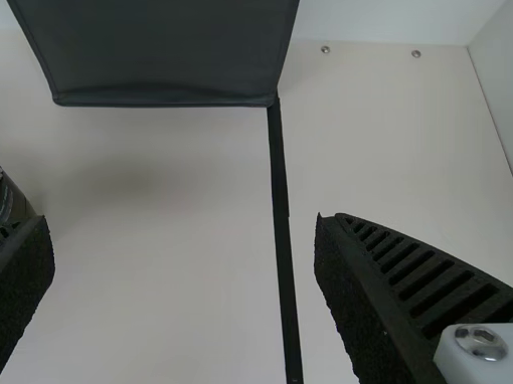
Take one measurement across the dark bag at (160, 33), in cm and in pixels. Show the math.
Physical span ≈ 28.9 cm
Edge pixels: (25, 33), (290, 33)
Apparent span = 290 - 25 = 265 px
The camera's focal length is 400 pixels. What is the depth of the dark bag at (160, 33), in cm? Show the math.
Distance from the camera = focal length × physical span / apparent span = 400 × 28.9 / 265 = 43.6 cm
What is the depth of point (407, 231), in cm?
47.1
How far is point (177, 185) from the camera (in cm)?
48.3
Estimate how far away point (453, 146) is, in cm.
52.8
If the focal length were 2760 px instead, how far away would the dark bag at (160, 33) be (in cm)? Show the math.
Distance from the camera = focal length × physical span / apparent span = 2760 × 28.9 / 265 = 301.0 cm
